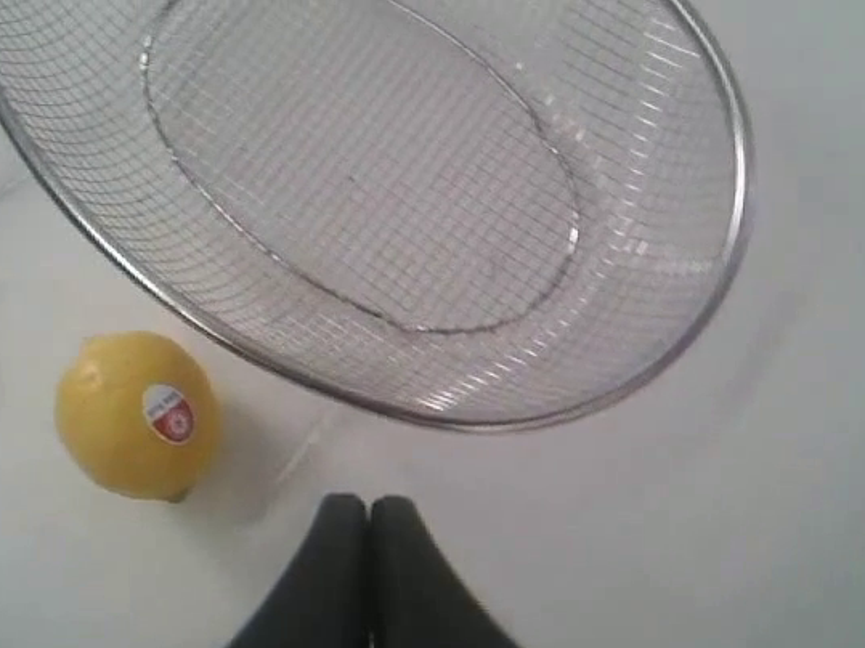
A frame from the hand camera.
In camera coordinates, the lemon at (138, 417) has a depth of 27.1 centimeters.
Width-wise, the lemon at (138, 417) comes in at 6.1 centimeters.
